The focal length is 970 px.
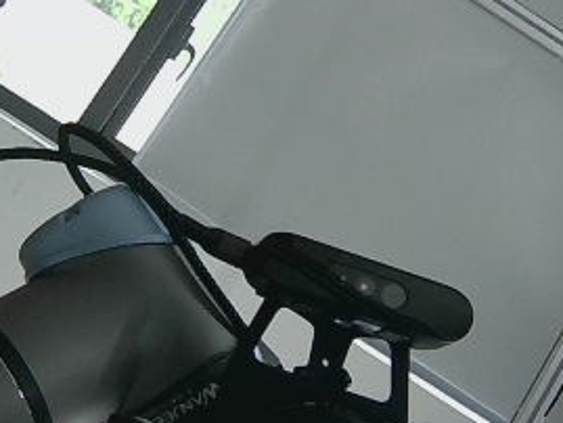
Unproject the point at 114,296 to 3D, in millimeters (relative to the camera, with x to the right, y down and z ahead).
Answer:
(-83, 42, 484)

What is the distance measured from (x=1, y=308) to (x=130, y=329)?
0.064 meters

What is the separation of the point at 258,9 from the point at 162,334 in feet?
7.365

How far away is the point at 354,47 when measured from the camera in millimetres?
2674

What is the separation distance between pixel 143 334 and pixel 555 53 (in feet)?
3.504

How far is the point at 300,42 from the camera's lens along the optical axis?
2.656 m

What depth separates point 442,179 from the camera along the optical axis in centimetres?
268.4

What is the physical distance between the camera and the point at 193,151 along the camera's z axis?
8.549 ft

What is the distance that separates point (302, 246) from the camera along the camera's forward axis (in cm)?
39.7

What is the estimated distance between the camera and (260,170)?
8.603ft

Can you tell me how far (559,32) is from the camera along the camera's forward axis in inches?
54.85

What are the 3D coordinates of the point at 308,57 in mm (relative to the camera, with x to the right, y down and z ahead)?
(75, -423, 2656)

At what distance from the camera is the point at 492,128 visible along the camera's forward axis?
2.711 m

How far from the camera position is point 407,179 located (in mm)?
2671

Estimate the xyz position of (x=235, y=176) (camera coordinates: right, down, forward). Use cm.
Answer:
(-12.4, -9.3, 261.3)
